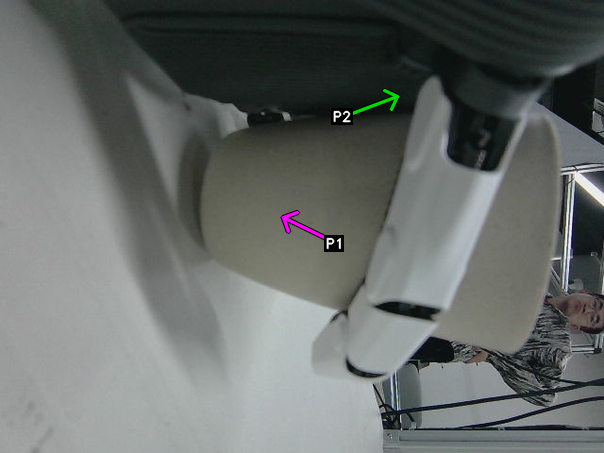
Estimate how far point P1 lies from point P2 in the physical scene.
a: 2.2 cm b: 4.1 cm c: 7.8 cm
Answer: b
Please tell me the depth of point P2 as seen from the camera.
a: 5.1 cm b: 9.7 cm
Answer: b
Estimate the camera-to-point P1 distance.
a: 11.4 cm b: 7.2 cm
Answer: a
